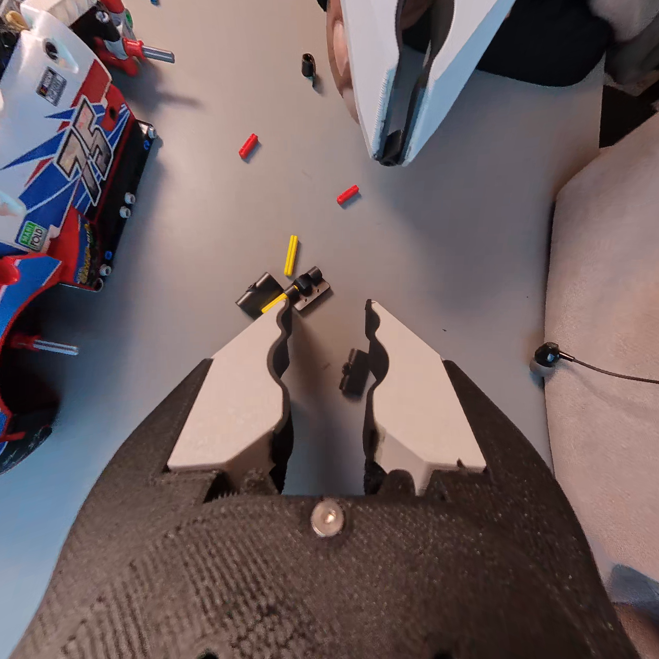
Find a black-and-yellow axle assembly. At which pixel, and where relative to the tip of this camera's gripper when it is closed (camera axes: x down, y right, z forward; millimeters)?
[303,287], offset (-9, -15, 0)

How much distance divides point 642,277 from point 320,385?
0.595 ft

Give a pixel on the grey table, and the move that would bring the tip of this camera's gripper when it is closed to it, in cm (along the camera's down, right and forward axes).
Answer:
(446, 249), offset (-3.7, 7.6, 2.7)

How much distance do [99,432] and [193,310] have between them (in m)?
0.073

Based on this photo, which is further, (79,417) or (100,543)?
(79,417)

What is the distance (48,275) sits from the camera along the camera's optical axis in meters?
0.110

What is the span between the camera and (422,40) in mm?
185

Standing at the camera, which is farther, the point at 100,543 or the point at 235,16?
the point at 235,16

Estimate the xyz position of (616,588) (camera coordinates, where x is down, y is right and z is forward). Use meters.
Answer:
(0.144, 0.160, 0.154)

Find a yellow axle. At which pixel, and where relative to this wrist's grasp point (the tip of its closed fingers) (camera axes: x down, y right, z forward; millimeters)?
(290, 255), offset (-28, -22, 4)

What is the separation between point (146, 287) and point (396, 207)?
0.503 ft

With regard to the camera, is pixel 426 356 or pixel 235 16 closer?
pixel 426 356

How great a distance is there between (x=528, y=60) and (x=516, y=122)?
0.130ft

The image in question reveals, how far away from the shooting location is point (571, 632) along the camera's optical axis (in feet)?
0.127

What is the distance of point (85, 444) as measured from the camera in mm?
133

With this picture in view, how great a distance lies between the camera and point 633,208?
0.500ft

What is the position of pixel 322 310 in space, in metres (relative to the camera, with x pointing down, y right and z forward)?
(-0.011, -0.004, 0.162)

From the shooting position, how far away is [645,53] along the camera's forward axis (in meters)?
0.225

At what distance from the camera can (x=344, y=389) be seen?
0.153m

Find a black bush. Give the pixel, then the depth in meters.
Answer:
(308, 64), 0.166 meters

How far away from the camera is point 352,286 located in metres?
0.166
